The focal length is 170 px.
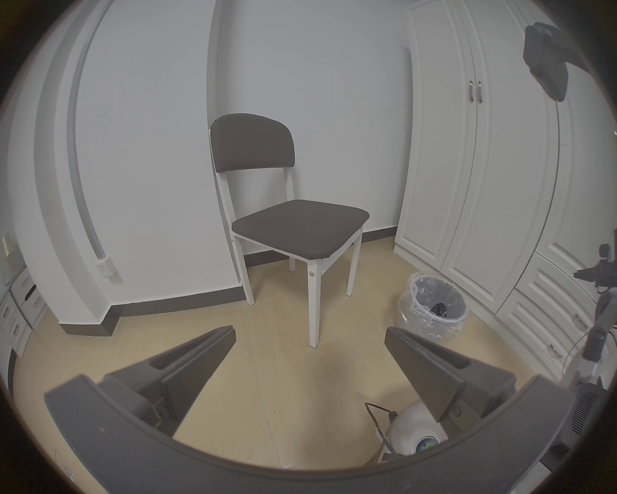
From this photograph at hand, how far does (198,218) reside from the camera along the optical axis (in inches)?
21.86

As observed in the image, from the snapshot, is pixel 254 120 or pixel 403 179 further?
pixel 403 179

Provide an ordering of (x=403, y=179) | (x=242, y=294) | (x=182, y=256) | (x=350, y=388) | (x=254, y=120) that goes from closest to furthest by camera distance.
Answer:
(x=350, y=388) → (x=254, y=120) → (x=182, y=256) → (x=242, y=294) → (x=403, y=179)

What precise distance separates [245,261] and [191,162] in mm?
666

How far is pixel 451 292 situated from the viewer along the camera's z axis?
0.495 m

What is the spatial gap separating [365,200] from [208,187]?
0.982 meters

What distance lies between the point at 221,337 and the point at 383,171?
50.98 inches

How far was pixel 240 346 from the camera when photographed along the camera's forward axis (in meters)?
0.572

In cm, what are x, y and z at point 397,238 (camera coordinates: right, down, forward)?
(64.1, -6.2, 109.7)

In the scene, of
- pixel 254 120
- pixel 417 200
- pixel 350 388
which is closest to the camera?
pixel 350 388

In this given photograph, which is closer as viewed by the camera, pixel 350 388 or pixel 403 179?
pixel 350 388

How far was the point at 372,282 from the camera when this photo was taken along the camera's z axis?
35.49 inches

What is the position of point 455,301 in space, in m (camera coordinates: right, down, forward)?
(0.542, 0.201, 0.469)

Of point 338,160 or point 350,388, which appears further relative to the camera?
point 338,160

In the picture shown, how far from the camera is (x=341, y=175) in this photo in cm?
97.7

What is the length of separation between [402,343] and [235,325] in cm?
75.6

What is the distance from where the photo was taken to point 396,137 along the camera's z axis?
97.0cm

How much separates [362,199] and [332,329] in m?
0.872

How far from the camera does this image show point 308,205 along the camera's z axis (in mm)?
671

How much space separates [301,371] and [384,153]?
1322 mm

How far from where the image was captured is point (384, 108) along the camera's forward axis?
843 mm

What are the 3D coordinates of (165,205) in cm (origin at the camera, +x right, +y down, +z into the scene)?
(-53.1, -15.6, 48.6)

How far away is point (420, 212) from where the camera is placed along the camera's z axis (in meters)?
0.878
